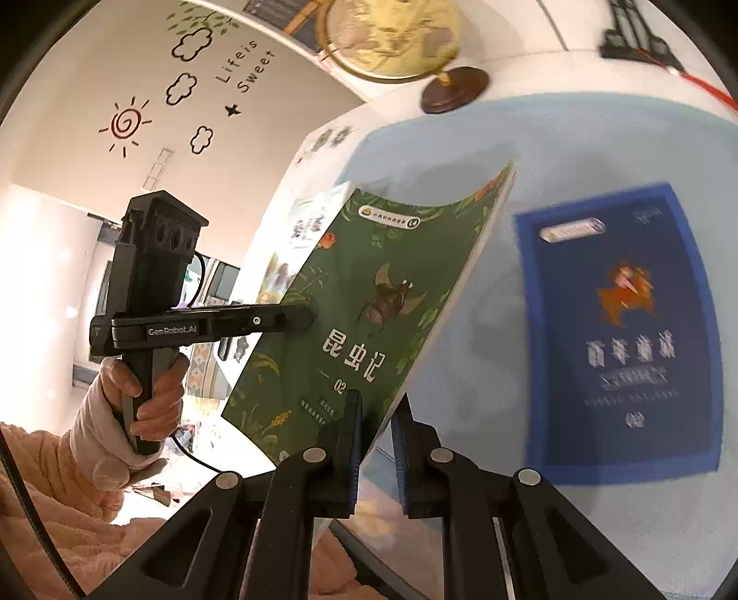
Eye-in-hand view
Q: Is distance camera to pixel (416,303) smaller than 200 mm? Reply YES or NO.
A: YES.
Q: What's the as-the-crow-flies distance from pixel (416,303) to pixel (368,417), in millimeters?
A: 55 mm.
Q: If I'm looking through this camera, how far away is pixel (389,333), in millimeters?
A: 129 mm.
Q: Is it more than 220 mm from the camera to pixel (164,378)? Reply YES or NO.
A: NO.
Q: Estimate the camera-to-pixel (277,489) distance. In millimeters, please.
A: 60 mm.
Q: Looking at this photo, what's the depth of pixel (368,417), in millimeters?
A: 116 mm.
